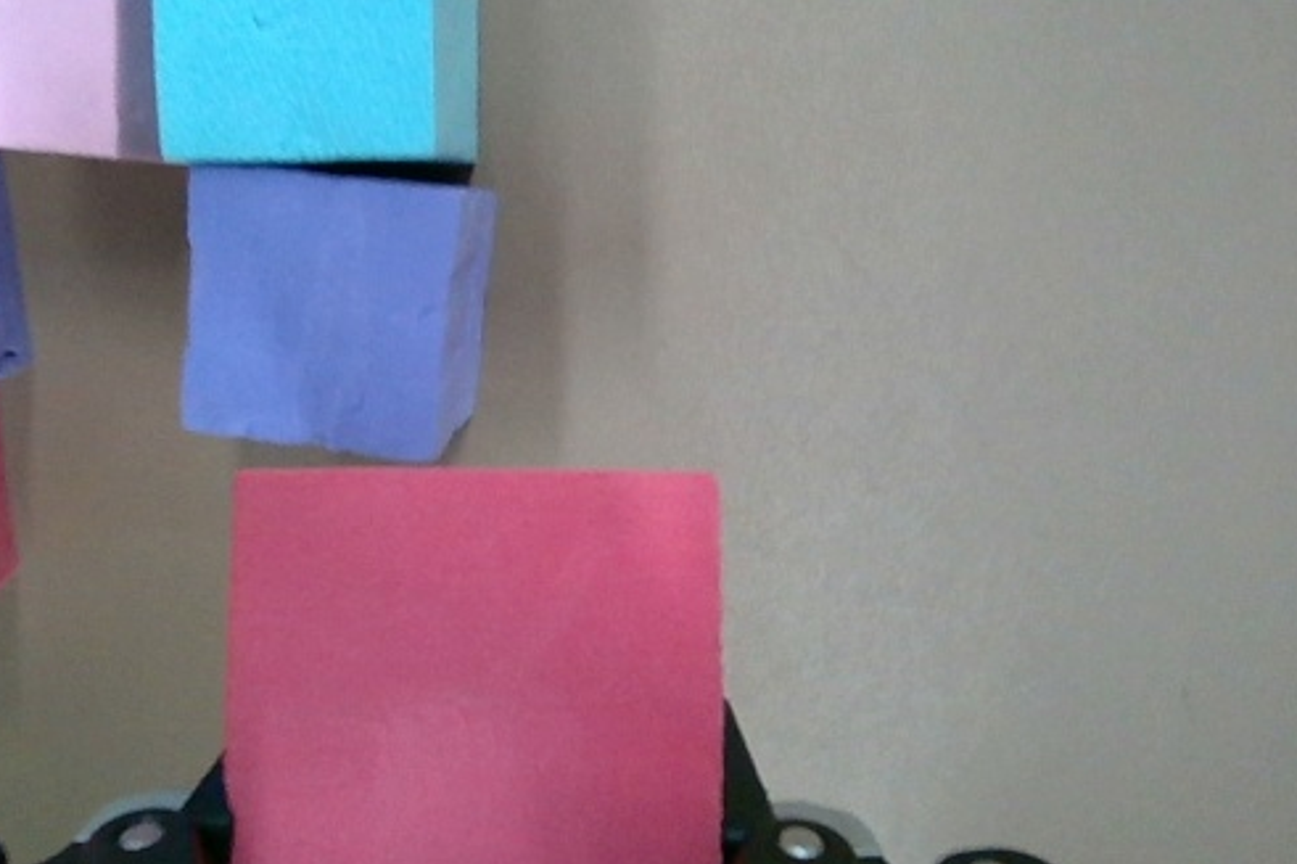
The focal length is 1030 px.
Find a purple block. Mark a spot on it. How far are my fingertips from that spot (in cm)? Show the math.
Where the fingertips would meet: pixel (499, 776), depth ≈ 16.4 cm
Purple block: pixel (342, 310), depth ≈ 22.2 cm
Forward = object depth − fingertip depth = 22.2 − 16.4 = 5.8 cm
Right of the fingertips ≈ -3.7 cm
Down from the fingertips ≈ -7.9 cm
Straight-line distance = √(forward² + right² + down²) = √(5.8² + (-3.7)² + (-7.9)²) = 10.5 cm
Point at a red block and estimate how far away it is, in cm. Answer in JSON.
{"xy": [476, 722], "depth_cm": 11.9}
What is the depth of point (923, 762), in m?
0.295
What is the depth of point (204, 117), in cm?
21.3
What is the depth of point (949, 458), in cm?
27.7
